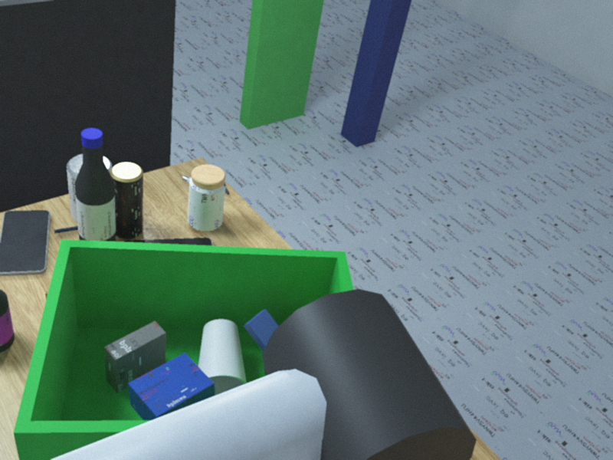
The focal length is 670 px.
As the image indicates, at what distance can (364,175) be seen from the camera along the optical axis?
9.260ft

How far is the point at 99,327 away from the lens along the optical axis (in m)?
1.015

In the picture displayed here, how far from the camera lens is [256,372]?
100.0cm

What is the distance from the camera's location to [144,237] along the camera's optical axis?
1191mm

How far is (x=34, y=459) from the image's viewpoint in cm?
72.4

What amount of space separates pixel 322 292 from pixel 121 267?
0.978ft

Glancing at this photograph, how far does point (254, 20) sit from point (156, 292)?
192.2 cm

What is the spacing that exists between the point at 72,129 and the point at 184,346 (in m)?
0.578

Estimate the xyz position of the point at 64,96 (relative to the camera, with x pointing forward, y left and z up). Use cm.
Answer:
(129.1, 46.7, 25.9)

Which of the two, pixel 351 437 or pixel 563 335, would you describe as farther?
pixel 563 335

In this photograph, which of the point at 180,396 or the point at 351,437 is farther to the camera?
the point at 180,396

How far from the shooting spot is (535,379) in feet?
6.925

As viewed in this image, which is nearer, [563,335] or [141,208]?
[141,208]

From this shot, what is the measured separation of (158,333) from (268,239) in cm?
35.8

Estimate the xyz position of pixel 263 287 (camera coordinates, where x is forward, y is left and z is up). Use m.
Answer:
(0.997, 0.065, -0.085)

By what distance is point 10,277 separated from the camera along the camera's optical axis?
42.16 inches

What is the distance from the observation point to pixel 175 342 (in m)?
1.020
